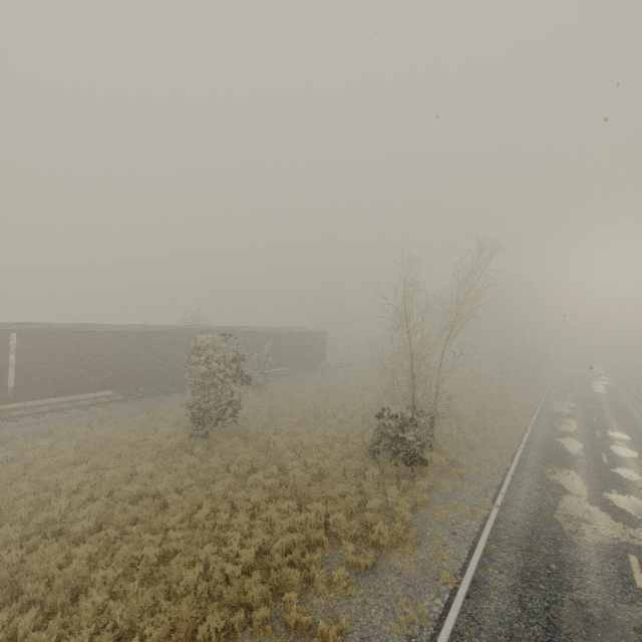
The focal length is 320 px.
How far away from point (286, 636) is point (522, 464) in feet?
45.7

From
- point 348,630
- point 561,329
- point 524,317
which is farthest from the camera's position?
point 561,329

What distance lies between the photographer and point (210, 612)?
7.23 m

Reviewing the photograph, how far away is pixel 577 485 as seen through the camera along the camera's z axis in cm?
1387

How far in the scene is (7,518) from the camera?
9.83 metres

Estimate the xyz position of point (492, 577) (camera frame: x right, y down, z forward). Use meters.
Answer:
(4.55, 6.82, 8.54)

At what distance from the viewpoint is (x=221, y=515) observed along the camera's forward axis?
1055cm

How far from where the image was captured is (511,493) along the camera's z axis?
13.0 metres

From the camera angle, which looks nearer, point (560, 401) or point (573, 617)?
point (573, 617)

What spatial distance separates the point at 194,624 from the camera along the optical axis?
22.3ft

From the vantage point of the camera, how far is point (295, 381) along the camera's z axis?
105 ft

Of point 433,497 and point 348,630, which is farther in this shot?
point 433,497

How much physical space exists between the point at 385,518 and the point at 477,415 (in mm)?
16015

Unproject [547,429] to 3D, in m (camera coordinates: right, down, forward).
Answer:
(15.21, 7.32, 21.58)

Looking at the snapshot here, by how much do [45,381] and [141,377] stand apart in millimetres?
4934

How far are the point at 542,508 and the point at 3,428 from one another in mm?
24203

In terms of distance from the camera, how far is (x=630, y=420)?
25.2 m

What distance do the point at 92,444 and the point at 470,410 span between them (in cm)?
2405

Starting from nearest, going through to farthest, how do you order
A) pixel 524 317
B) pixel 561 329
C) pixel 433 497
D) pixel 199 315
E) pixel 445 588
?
pixel 445 588 < pixel 433 497 < pixel 199 315 < pixel 524 317 < pixel 561 329

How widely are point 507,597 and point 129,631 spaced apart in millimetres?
8757

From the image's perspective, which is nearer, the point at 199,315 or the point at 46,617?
the point at 46,617

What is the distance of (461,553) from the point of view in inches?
378
